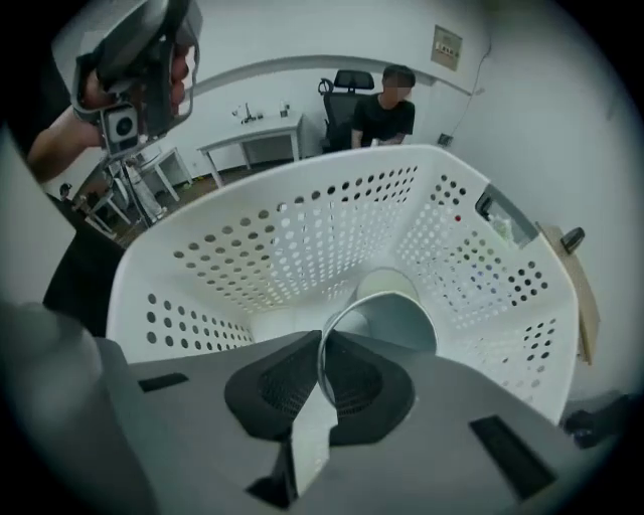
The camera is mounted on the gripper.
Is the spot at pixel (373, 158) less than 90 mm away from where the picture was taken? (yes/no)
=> no
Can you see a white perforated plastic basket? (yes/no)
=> yes
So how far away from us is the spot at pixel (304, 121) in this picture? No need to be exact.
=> around 1671 mm
